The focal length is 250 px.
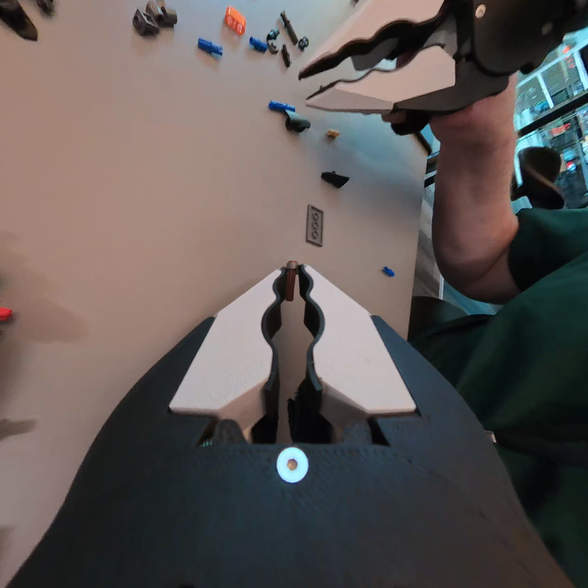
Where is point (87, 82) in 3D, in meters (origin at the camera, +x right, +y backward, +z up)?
(-0.105, -0.125, 0.107)

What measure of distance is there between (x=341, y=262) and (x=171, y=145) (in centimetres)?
14.5

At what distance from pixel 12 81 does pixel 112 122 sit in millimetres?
36

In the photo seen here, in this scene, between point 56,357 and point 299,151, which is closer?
point 56,357

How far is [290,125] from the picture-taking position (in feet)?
0.65

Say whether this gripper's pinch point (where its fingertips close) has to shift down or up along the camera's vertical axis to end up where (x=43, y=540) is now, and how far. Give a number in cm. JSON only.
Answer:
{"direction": "down", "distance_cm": 5.9}

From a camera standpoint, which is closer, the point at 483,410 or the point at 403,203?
the point at 483,410

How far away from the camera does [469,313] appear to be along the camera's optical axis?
6.778 ft

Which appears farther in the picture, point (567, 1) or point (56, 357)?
point (567, 1)

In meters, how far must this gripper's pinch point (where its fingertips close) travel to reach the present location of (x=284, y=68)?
0.19

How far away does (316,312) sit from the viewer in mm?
98

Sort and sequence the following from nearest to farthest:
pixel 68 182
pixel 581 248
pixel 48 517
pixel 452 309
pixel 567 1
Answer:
pixel 48 517
pixel 68 182
pixel 567 1
pixel 581 248
pixel 452 309

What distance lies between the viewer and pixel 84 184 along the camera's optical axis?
0.386ft

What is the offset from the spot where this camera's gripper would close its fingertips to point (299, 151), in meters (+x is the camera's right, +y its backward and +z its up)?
(0.005, -0.055, 0.104)

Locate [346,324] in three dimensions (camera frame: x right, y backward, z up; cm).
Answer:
(1.9, -9.0, -1.1)

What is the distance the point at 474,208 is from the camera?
0.989ft

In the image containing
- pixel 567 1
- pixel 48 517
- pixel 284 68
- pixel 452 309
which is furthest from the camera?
pixel 452 309

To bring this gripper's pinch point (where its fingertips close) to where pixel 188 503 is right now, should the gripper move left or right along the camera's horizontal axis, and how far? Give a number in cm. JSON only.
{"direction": "left", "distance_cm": 1.9}

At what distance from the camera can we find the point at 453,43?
0.565 feet

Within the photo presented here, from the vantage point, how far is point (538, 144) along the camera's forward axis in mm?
3696

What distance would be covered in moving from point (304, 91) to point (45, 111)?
0.634 feet

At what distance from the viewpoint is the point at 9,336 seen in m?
0.10

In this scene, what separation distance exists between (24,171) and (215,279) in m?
0.09

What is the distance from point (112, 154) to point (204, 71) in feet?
0.31

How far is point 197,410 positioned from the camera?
0.06 metres

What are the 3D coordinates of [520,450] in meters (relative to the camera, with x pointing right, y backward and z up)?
(0.184, -0.200, -0.127)

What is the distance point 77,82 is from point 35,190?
6.3 cm
